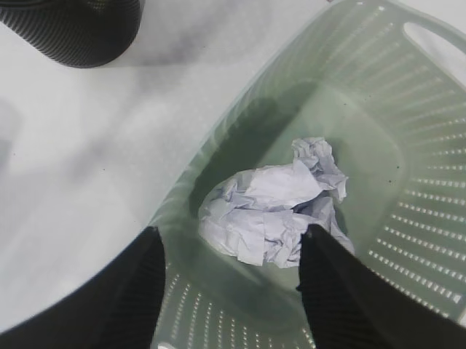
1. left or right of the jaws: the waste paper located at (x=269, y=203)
right
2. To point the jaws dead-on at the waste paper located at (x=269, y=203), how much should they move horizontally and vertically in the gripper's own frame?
2.5 centimetres right; 4.4 centimetres down
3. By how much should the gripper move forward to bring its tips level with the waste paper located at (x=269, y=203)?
~9.3 centimetres
